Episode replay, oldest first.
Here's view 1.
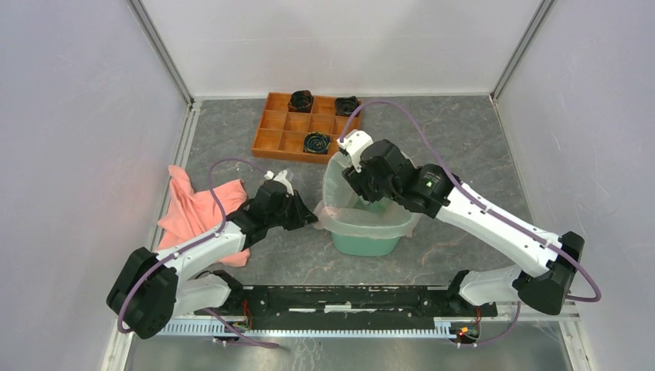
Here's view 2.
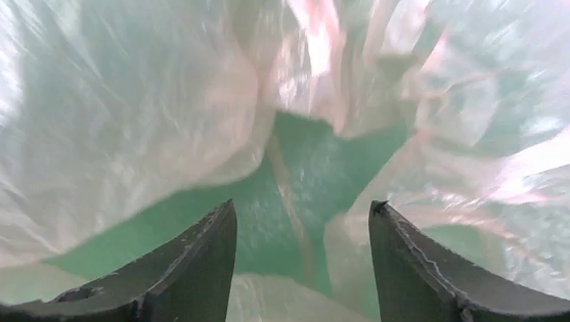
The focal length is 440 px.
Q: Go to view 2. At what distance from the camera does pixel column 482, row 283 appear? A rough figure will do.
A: About 0.08m.
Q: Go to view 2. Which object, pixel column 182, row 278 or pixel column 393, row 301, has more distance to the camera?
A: Pixel column 393, row 301.
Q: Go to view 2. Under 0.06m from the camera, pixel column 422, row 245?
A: No.
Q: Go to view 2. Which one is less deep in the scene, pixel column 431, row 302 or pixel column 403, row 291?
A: Pixel column 431, row 302.
